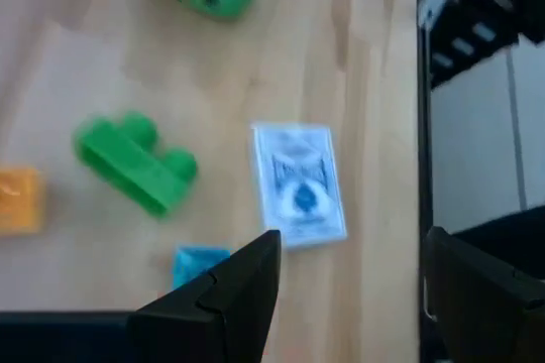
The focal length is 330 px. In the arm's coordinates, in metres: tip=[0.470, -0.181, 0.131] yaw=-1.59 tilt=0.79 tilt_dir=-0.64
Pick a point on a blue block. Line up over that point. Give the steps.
Blue block: pixel (198, 264)
Where the gripper would land: (234, 257)
Offset right in the image ~ -0.028 m
Offset up in the image ~ -0.006 m
Image right, in the arm's axes = (cos(yaw), sin(yaw)) = (cos(-1.59), sin(-1.59)) = (-0.019, -1.000)
Image up, in the arm's axes = (-sin(yaw), cos(yaw)) = (1.000, -0.019)
Move = offset right * image right + offset up * image up = -0.028 * (-0.019, -1.000) + (-0.006) * (1.000, -0.019) = (-0.005, 0.028) m
Target = tip + move = (0.470, -0.181) + (-0.005, 0.028) = (0.465, -0.153) m
Length of the move = sqrt((-0.005)**2 + 0.028**2) = 0.028 m
Already lined up (within 0.02 m)? 0.028 >= 0.02, so no
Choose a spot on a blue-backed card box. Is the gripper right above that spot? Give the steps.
Blue-backed card box: pixel (298, 186)
Where the gripper would land: (234, 257)
Offset right in the image ~ 0.039 m
Offset up in the image ~ 0.053 m
Image right, in the arm's axes = (cos(yaw), sin(yaw)) = (cos(-1.59), sin(-1.59)) = (-0.019, -1.000)
Image up, in the arm's axes = (-sin(yaw), cos(yaw)) = (1.000, -0.019)
Move = offset right * image right + offset up * image up = 0.039 * (-0.019, -1.000) + 0.053 * (1.000, -0.019) = (0.052, -0.040) m
Target = tip + move = (0.470, -0.181) + (0.052, -0.040) = (0.522, -0.221) m
Length of the move = sqrt(0.052**2 + (-0.040)**2) = 0.066 m
Lined up (within 0.02 m)? 0.066 >= 0.02, so no
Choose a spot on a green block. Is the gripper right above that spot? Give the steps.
Green block: pixel (137, 160)
Where the gripper would land: (234, 257)
Offset right in the image ~ -0.067 m
Offset up in the image ~ 0.051 m
Image right, in the arm's axes = (cos(yaw), sin(yaw)) = (cos(-1.59), sin(-1.59)) = (-0.019, -1.000)
Image up, in the arm's axes = (-sin(yaw), cos(yaw)) = (1.000, -0.019)
Move = offset right * image right + offset up * image up = -0.067 * (-0.019, -1.000) + 0.051 * (1.000, -0.019) = (0.052, 0.066) m
Target = tip + move = (0.470, -0.181) + (0.052, 0.066) = (0.522, -0.115) m
Length of the move = sqrt(0.052**2 + 0.066**2) = 0.084 m
Lined up (within 0.02 m)? 0.084 >= 0.02, so no
